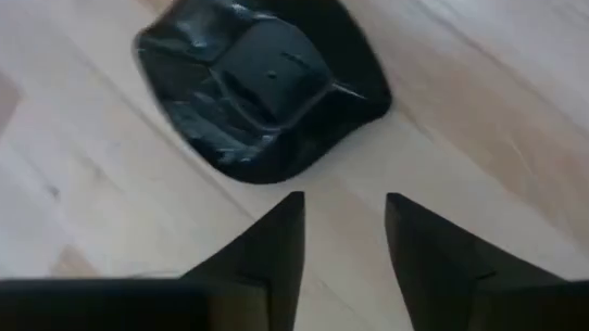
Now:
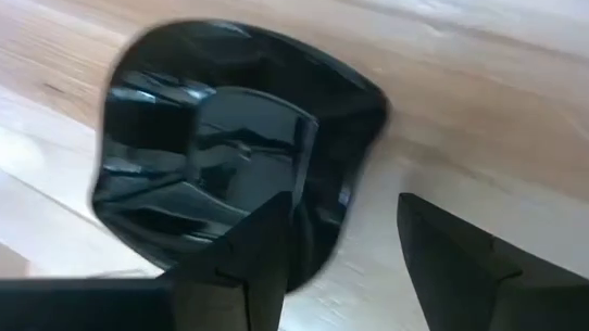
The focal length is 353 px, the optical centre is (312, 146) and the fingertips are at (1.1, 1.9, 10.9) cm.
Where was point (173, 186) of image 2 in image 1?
[200, 64]
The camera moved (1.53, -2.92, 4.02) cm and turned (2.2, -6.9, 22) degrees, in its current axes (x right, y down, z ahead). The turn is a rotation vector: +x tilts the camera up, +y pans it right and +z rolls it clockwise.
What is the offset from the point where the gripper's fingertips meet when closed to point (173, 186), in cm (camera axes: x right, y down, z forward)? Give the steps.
Match in image 1: (200, 64)
Lens distortion: small
With the camera's turn undone = (200, 64) rotated by (-2.2, 6.9, -22) degrees = (226, 118)
Disparity in y = 118 - 186 = -68 px
Pixels from centre = 118 - 146 = -28 px
Depth = (focal length * move down - pixels from centre * move ahead) / disparity = (353 * (-2.92) - (-28) * 4.02) / (-68) = (-1030.76 - (-112.56)) / (-68) = -918.2 / (-68) = 13.5 cm
Right of the camera = (x - centre x) * depth / focal length = (173 - 312) * 13.5 / 353 = -5.3 cm
Down from the camera = (y - centre y) * depth / focal length = (186 - 146) * 13.5 / 353 = 1.5 cm
Offset = (right, down, depth) - fingertips = (-5.3, 1.5, 13.5) - (1.1, 1.9, 10.9) = (-6.4, -0.4, 2.6) cm
If I closed now, would that point be between the fingertips? no
